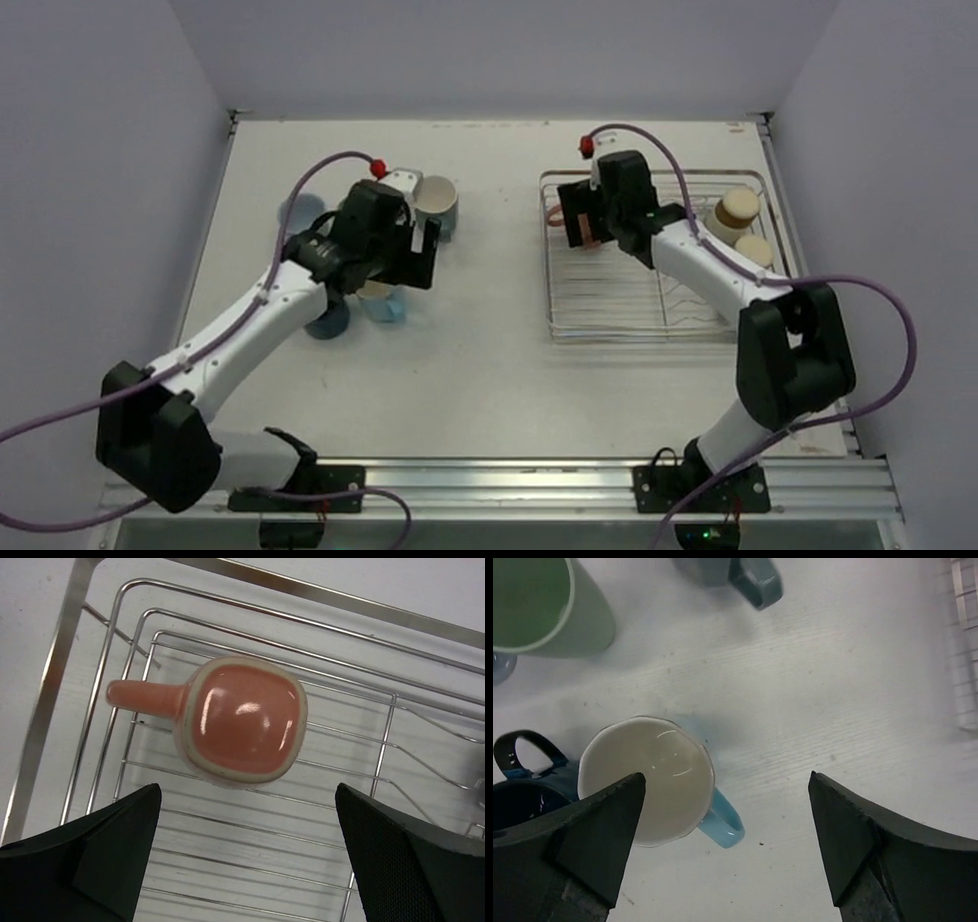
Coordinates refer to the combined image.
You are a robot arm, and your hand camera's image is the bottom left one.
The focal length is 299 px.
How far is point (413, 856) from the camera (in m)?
0.076
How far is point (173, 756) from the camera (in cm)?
24.6
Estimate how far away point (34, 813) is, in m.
0.235
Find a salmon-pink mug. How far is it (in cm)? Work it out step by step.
Pixel: (243, 721)
Opposite edges: (206, 662), (206, 775)
Size in the image = 775 - 662 = 113 px
Physical size ≈ 4.6 cm
Distance = focal length × physical size / size in the image = 299 × 4.6 / 113 = 12.2 cm
